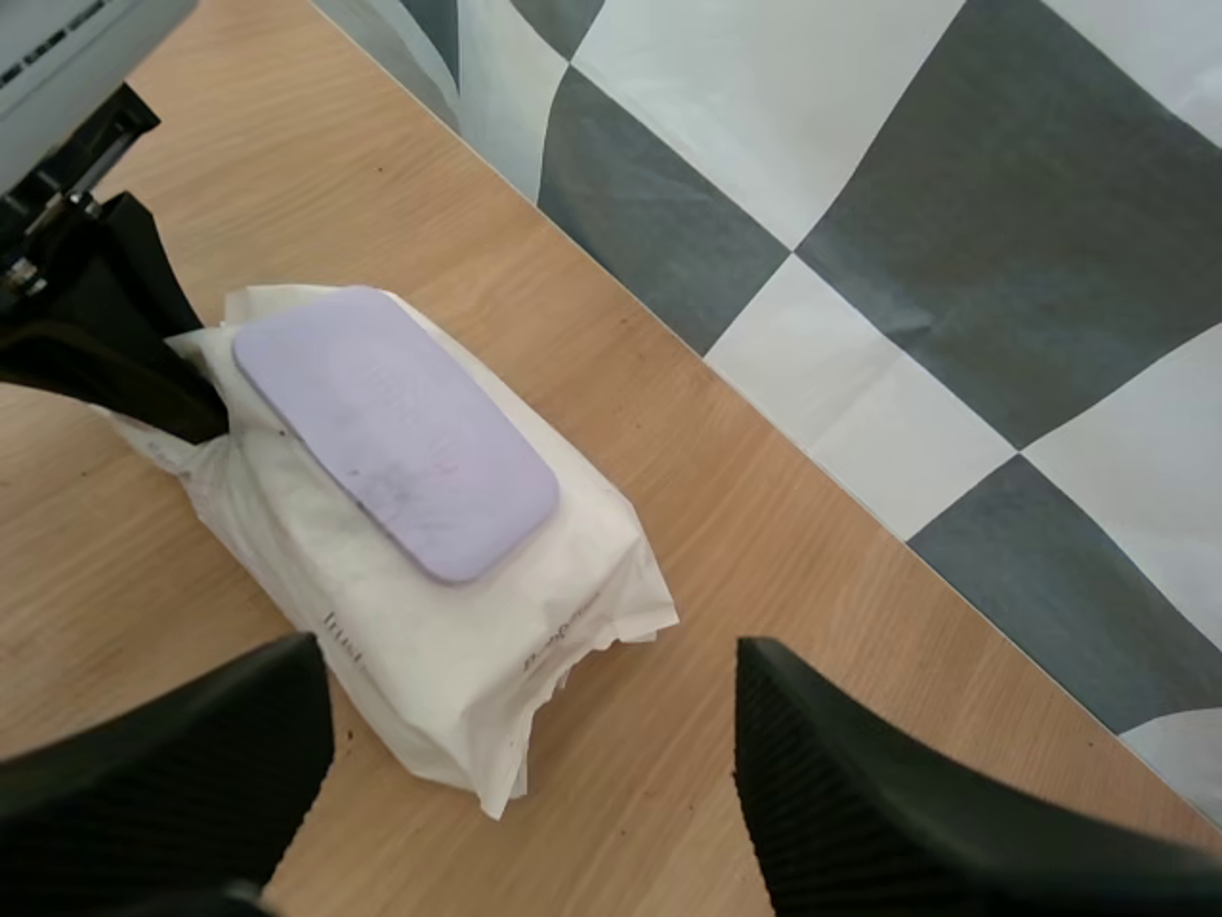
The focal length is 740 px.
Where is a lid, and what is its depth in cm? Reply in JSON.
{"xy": [392, 430], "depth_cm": 25.4}
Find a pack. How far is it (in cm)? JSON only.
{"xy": [449, 660], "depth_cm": 23.6}
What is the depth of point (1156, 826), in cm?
38.5
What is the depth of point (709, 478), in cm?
39.3
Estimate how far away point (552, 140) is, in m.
0.42
